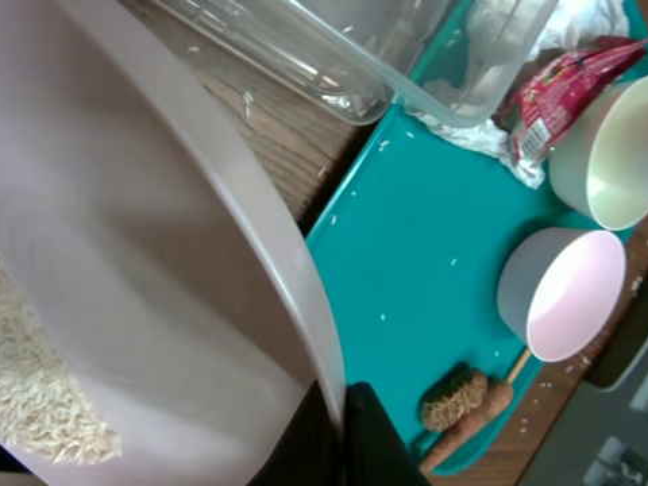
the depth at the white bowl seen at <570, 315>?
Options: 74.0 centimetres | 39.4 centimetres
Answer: 39.4 centimetres
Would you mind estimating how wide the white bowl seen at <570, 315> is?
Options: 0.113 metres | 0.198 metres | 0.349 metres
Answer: 0.113 metres
